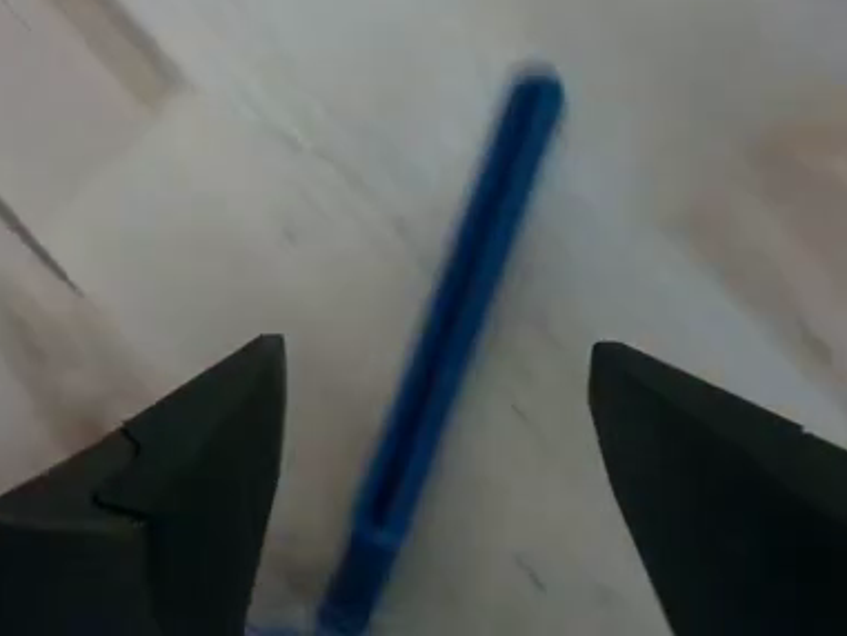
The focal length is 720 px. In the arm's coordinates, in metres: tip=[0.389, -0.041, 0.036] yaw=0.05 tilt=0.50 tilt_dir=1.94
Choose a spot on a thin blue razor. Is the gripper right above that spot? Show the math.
Thin blue razor: pixel (450, 325)
Spot straight below the gripper: (450, 363)
Gap right in the image: about 0.000 m
Gap up in the image: about 0.007 m
Image right, in the arm's axes = (cos(yaw), sin(yaw)) = (cos(0.05), sin(0.05)) = (0.999, 0.050)
Image up, in the arm's axes = (-sin(yaw), cos(yaw)) = (-0.050, 0.999)
Move = gap right * image right + gap up * image up = 0.000 * (0.999, 0.050) + 0.007 * (-0.050, 0.999) = (0.000, 0.007) m
Goal = tip + move = (0.389, -0.041) + (0.000, 0.007) = (0.389, -0.034) m
Length of the move = sqrt(0.000^2 + 0.007^2) = 0.007 m
Lined up (within 0.02 m)? 0.007 < 0.02, so yes
